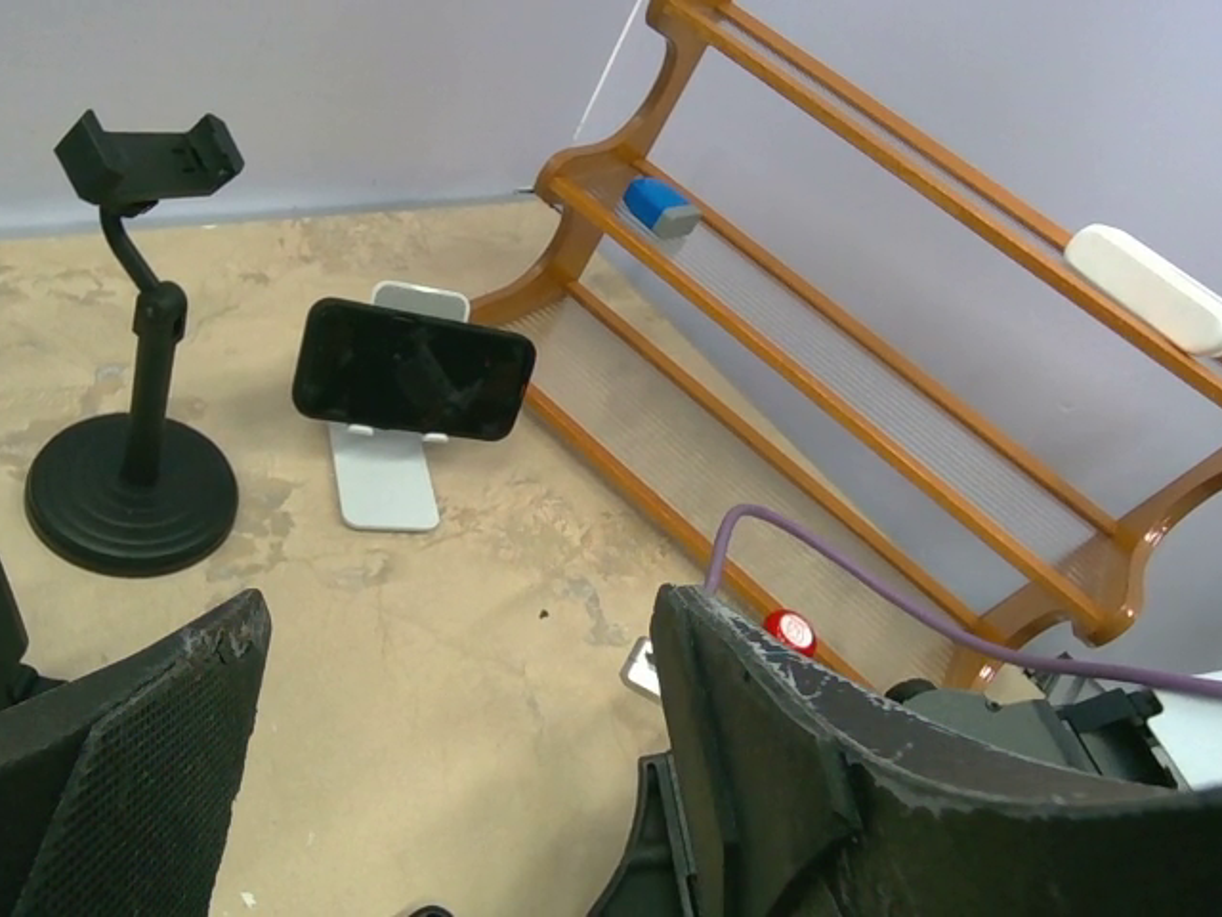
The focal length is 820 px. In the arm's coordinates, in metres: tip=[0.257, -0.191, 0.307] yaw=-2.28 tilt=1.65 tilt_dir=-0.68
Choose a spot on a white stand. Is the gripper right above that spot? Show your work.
White stand: pixel (380, 467)
Going straight down, the gripper lands: below the picture
Gap right in the picture ~ 0.018 m
Gap up in the picture ~ 0.318 m
Picture right, in the arm's axes = (cos(yaw), sin(yaw)) = (cos(-2.28), sin(-2.28)) = (-0.651, -0.759)
Picture up, in the arm's axes = (-sin(yaw), cos(yaw)) = (0.759, -0.651)
Move = gap right * picture right + gap up * picture up = 0.018 * (-0.651, -0.759) + 0.318 * (0.759, -0.651) = (0.230, -0.221) m
Target = tip + move = (0.257, -0.191) + (0.230, -0.221) = (0.487, -0.412) m
Distance to move = sqrt(0.230**2 + (-0.221)**2) = 0.319 m
Lined up (within 0.02 m)? 0.319 >= 0.02, so no
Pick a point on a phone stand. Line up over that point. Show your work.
Phone stand: pixel (128, 486)
Going straight down, the gripper lands: below the picture
Gap right in the picture ~ -0.121 m
Gap up in the picture ~ 0.238 m
Picture right, in the arm's axes = (cos(yaw), sin(yaw)) = (cos(-2.28), sin(-2.28)) = (-0.651, -0.759)
Picture up, in the arm's axes = (-sin(yaw), cos(yaw)) = (0.759, -0.651)
Move = gap right * picture right + gap up * picture up = -0.121 * (-0.651, -0.759) + 0.238 * (0.759, -0.651) = (0.259, -0.063) m
Target = tip + move = (0.257, -0.191) + (0.259, -0.063) = (0.516, -0.254) m
Distance to move = sqrt(0.259**2 + (-0.063)**2) = 0.267 m
Lined up already (within 0.02 m)? 0.267 >= 0.02, so no
